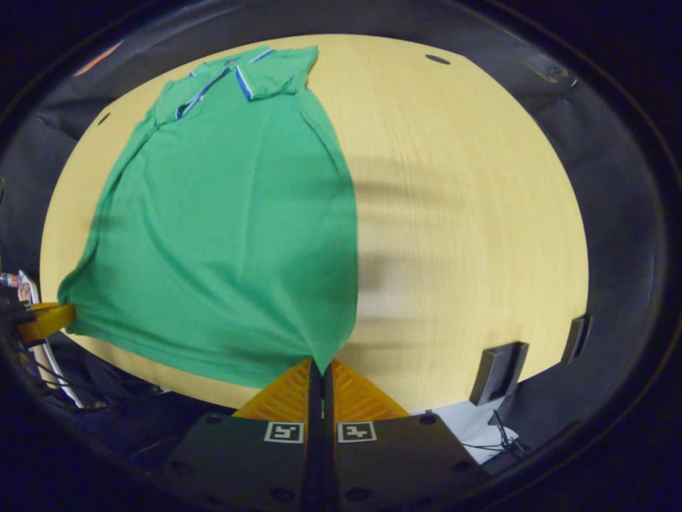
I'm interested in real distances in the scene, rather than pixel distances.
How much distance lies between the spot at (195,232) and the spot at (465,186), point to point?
around 26.3 centimetres
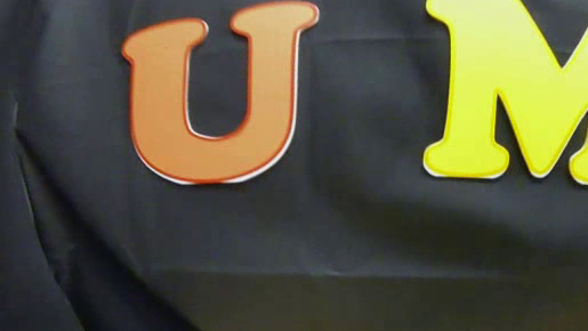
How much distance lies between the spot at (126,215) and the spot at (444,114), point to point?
around 52.7 centimetres
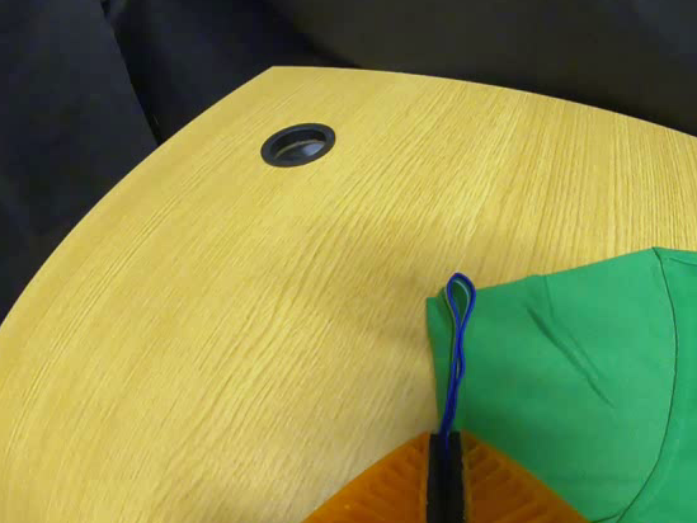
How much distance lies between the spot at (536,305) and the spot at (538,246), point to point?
around 3.8 centimetres
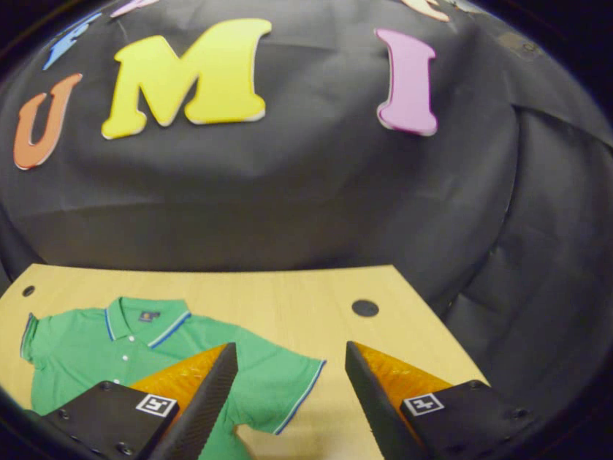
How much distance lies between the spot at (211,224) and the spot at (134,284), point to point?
around 24.4 centimetres
